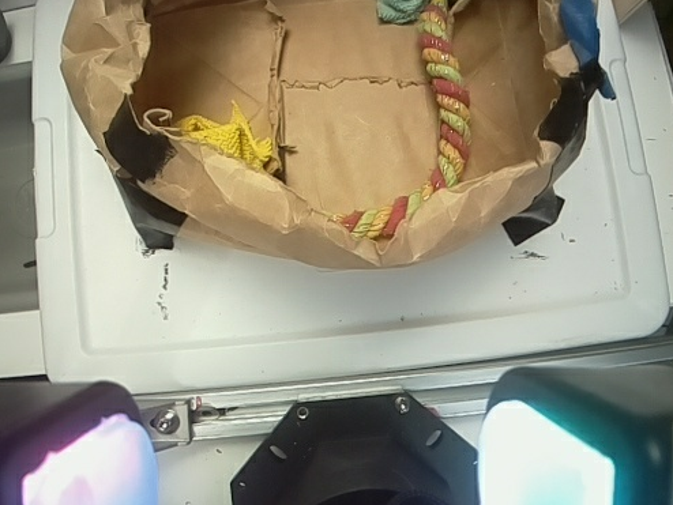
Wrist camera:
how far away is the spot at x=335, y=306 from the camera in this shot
~11.2 inches
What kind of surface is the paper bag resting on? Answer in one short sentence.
It is resting on a white plastic surface with a raised rim.
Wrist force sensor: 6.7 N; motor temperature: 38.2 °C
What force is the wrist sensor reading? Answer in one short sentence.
The wrist force sensor reads 6.7 N.
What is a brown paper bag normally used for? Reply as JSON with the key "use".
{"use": "holding and carrying items"}
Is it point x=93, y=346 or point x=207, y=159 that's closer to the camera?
Point x=207, y=159
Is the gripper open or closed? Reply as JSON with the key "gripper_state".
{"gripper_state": "open"}
